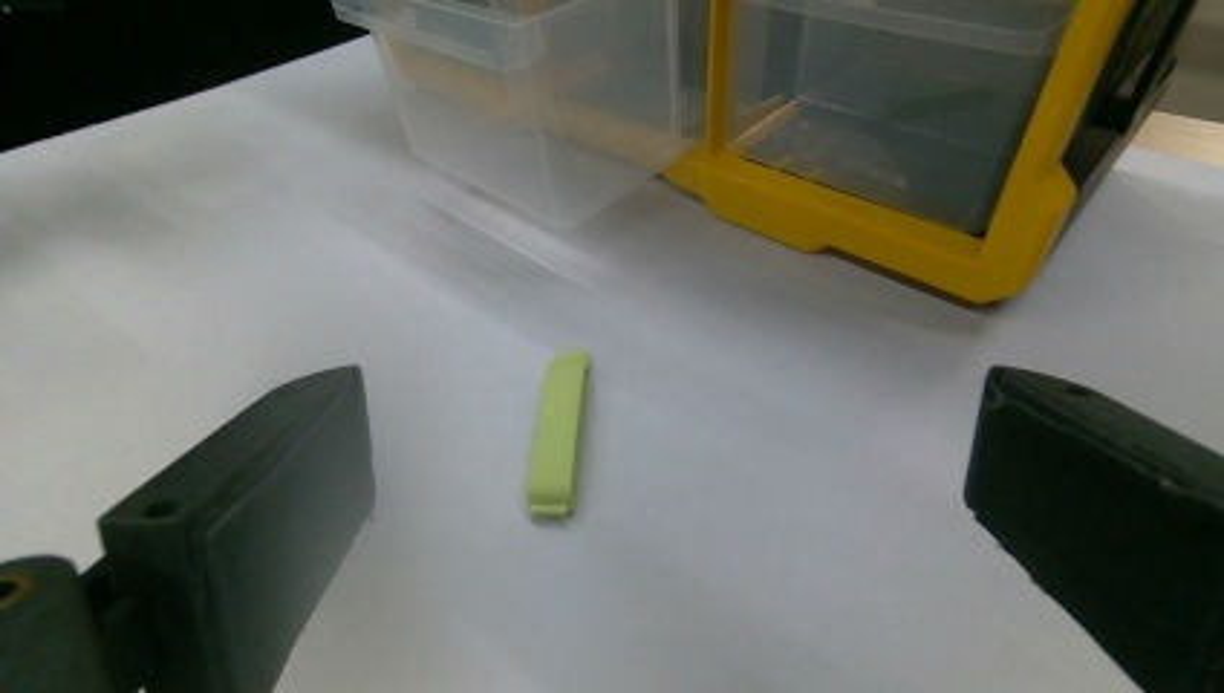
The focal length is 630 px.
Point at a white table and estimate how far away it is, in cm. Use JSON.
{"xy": [809, 434], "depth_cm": 19.5}
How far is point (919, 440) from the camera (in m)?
0.19
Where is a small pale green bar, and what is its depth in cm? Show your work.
Location: (561, 431)
Opposite edges: (534, 431), (580, 436)
Apparent span = √((580 − 534)² + (436 − 431)²) = 46 px
Real span ≈ 1.5 cm
Depth = focal length × real span ÷ apparent span = 630 × 1.5 ÷ 46 = 20.5 cm
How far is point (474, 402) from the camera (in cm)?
21.6
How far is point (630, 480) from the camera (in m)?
0.19
